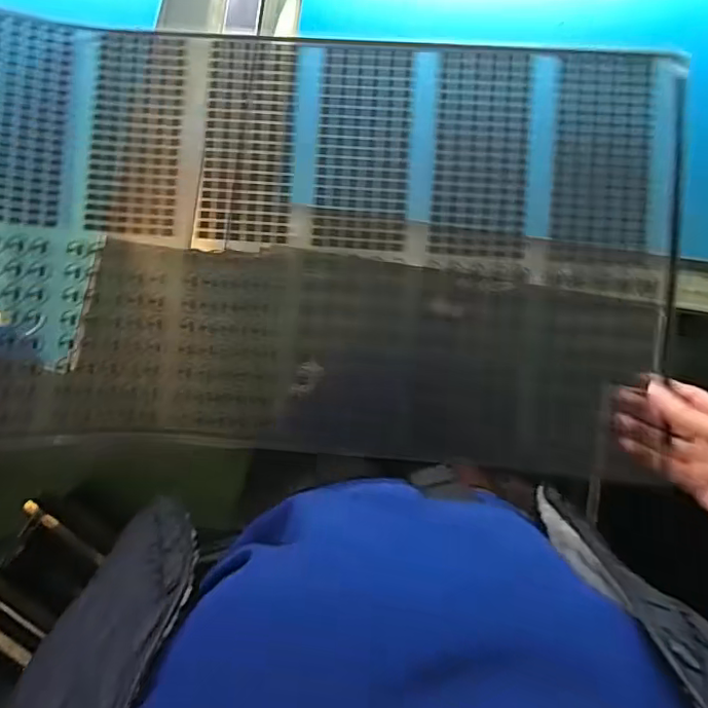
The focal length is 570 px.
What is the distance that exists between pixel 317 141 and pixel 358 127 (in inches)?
1.46

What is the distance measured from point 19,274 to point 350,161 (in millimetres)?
292

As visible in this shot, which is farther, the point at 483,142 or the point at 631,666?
the point at 483,142

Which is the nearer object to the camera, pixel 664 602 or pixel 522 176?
pixel 664 602

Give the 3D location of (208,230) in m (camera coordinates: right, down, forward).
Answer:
(-0.127, -0.110, 0.472)

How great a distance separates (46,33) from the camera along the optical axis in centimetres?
42.0

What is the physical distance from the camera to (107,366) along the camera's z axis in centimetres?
47.7

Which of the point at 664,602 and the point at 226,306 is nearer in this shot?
the point at 664,602

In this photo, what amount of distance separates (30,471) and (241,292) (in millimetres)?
968

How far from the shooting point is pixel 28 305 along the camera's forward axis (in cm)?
44.2

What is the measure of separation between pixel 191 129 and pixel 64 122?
10.9 cm

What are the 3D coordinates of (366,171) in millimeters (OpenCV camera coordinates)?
(9, -160, 472)

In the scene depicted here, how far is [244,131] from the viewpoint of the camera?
45.8 centimetres

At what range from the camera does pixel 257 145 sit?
461mm

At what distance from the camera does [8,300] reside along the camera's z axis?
0.432m

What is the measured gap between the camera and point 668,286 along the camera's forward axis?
0.504m

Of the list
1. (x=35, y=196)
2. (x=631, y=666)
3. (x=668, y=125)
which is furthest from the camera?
(x=668, y=125)

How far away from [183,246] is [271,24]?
210 mm

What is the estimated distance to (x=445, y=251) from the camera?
0.488m

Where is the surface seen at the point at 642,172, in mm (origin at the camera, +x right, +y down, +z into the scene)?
(238, -158, 487)

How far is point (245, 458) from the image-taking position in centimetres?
89.4

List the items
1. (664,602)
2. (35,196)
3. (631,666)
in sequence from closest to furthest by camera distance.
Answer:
(631,666) → (664,602) → (35,196)

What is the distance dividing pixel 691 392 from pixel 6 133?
1.991 ft
